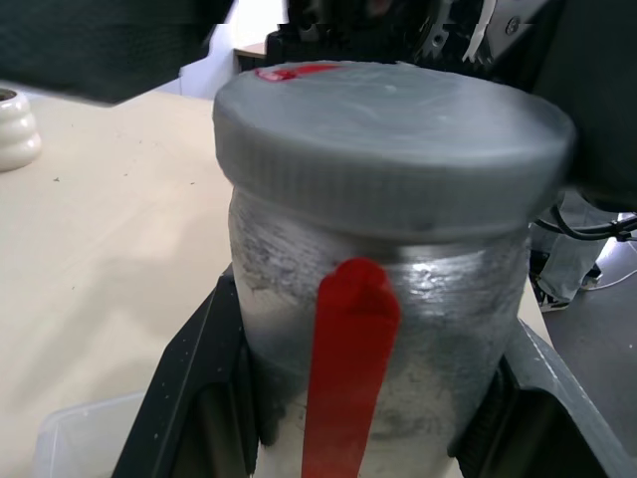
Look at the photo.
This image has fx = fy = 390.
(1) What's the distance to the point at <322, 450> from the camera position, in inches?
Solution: 2.5 in
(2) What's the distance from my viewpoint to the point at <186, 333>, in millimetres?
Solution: 66 mm
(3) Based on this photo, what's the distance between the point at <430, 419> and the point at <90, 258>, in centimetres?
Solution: 37.3 cm
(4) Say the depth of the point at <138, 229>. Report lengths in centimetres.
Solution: 39.8 cm
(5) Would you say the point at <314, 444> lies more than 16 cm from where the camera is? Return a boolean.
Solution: false
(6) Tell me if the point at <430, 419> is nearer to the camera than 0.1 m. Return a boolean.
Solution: true
